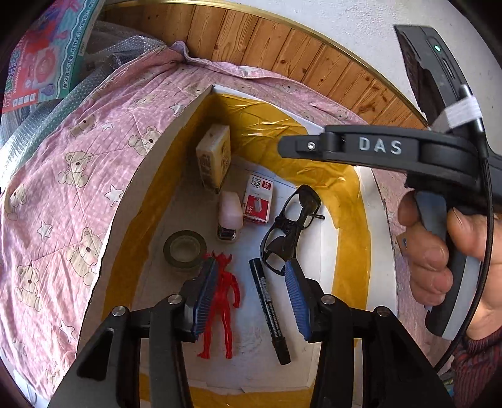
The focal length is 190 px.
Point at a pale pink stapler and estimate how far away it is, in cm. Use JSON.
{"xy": [230, 217], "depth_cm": 20.5}
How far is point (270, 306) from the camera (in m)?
0.197
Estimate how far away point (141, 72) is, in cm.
31.4
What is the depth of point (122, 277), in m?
0.119
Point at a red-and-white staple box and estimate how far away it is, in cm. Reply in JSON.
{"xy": [259, 199], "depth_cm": 25.9}
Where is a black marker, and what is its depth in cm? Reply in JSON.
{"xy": [270, 307], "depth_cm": 19.6}
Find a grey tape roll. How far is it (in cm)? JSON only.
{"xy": [184, 249], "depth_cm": 19.9}
